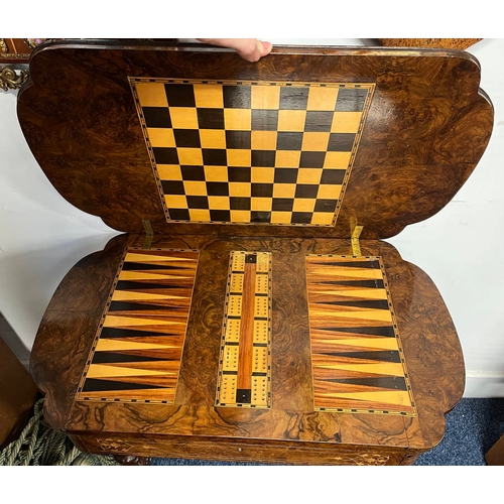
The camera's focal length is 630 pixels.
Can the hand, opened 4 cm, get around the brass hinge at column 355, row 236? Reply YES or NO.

YES.

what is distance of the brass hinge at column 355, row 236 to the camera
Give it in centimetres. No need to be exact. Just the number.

109

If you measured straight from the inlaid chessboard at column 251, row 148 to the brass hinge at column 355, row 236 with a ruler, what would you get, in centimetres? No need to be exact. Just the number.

26

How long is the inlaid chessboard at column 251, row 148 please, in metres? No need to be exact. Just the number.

0.32

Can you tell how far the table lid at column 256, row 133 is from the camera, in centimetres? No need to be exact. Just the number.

95

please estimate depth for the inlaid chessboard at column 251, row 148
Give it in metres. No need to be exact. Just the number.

0.97

